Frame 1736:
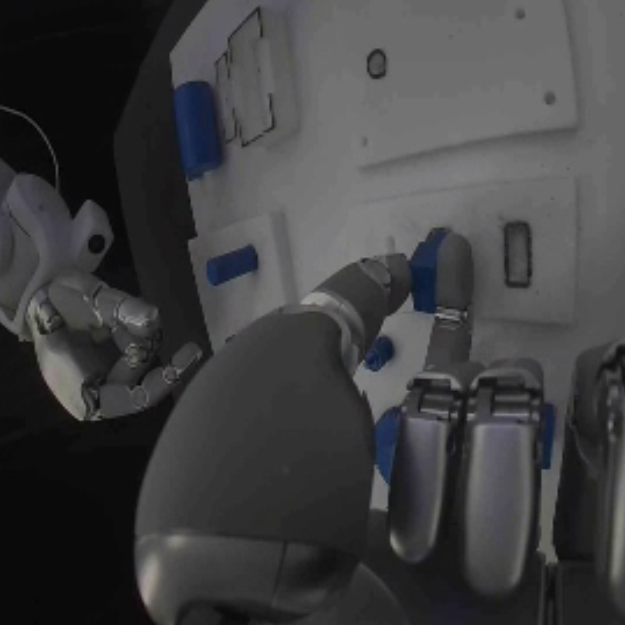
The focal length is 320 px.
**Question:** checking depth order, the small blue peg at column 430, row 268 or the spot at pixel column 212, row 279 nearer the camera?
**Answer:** The small blue peg at column 430, row 268

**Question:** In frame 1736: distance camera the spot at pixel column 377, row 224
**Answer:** About 15.8 cm

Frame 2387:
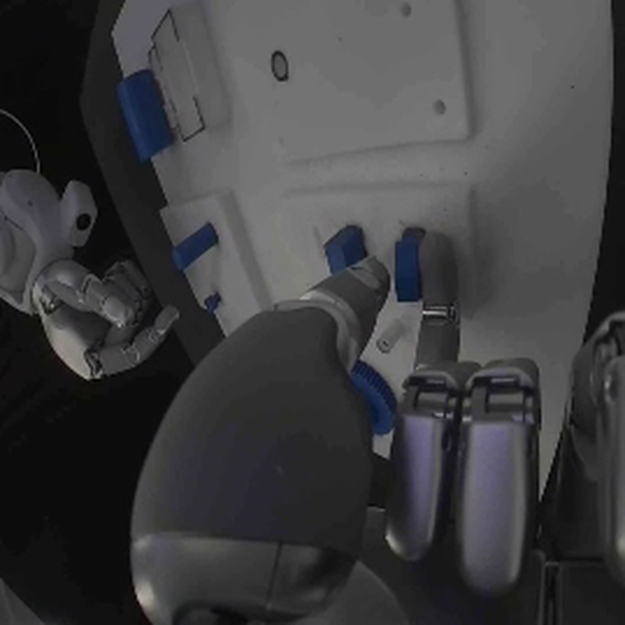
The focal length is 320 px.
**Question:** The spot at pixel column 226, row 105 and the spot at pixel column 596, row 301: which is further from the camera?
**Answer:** The spot at pixel column 226, row 105

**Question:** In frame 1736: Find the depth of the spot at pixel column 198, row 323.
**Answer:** About 35.1 cm

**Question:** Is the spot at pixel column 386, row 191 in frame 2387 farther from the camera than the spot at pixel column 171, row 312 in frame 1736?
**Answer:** No

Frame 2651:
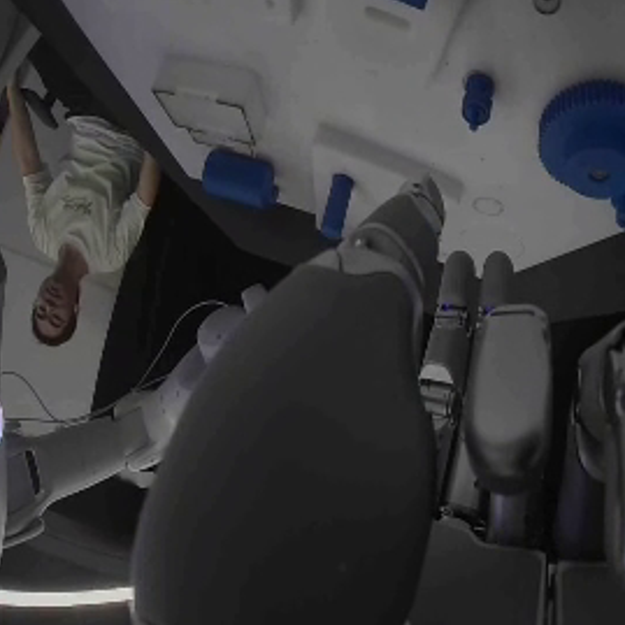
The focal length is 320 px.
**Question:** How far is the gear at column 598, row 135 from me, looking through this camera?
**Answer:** About 8.5 cm

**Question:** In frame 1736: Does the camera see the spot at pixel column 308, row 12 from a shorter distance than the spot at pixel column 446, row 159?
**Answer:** No

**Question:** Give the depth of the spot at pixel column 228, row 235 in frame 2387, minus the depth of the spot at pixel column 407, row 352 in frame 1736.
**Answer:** 6.7 cm

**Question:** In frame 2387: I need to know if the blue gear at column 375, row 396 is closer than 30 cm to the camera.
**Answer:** Yes

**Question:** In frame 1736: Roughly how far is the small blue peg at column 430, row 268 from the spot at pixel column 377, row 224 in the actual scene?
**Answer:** About 4.3 cm

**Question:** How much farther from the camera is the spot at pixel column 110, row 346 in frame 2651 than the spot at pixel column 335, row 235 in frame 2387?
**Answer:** 111.2 cm

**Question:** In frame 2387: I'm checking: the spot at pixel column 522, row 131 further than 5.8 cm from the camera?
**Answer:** Yes

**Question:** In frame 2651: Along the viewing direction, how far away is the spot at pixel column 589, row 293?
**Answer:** About 23.0 cm

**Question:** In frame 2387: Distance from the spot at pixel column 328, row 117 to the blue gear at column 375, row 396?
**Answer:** About 14.7 cm

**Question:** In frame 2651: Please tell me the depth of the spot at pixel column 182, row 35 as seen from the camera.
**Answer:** About 14.9 cm

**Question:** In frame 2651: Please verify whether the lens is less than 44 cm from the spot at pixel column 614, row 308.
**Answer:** Yes

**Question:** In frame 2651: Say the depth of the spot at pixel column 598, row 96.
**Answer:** About 7.8 cm

